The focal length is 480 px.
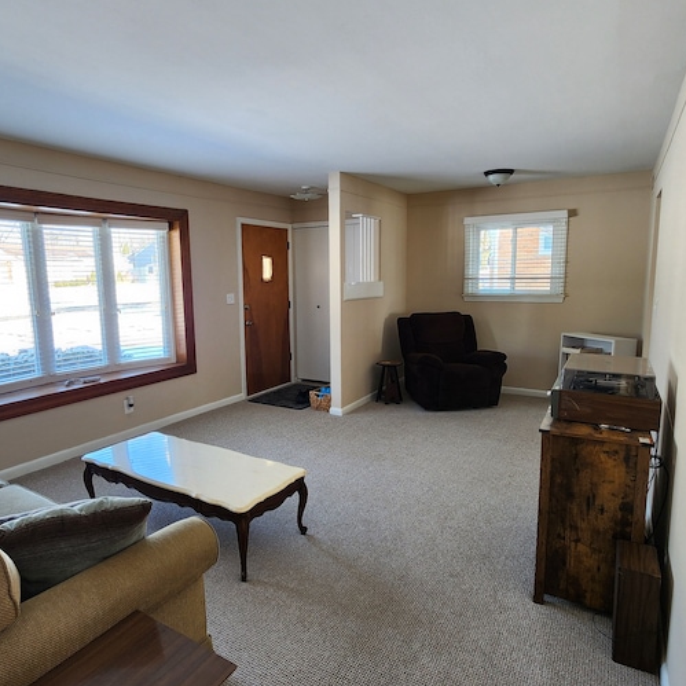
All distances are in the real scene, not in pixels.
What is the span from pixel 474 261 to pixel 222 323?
119 inches

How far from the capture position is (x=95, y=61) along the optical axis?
2082mm

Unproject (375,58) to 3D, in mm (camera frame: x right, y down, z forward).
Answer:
(143, -1277, 2155)

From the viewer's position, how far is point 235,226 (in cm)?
521

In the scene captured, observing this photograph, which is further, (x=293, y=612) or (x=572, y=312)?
(x=572, y=312)

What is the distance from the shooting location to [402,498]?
312 centimetres

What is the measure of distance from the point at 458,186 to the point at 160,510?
14.9 feet

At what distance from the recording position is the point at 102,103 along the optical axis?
2595 millimetres

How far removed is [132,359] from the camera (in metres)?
4.43

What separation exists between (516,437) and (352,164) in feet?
9.17

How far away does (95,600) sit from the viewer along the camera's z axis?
4.02ft

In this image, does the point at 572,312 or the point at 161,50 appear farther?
the point at 572,312

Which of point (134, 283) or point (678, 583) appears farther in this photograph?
point (134, 283)

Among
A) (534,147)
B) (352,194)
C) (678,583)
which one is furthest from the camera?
(352,194)

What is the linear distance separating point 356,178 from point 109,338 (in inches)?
112

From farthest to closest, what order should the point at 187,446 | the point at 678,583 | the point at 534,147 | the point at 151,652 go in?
the point at 534,147 → the point at 187,446 → the point at 678,583 → the point at 151,652

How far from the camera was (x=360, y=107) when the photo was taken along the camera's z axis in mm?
2794

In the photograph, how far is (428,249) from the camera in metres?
6.03

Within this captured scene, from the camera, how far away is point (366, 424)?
15.1ft

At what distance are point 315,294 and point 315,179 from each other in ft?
5.40

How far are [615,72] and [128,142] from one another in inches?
119

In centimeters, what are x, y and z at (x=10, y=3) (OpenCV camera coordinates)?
(-117, -119, 162)

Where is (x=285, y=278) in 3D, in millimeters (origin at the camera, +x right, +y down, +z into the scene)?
(-746, -823, 6070)
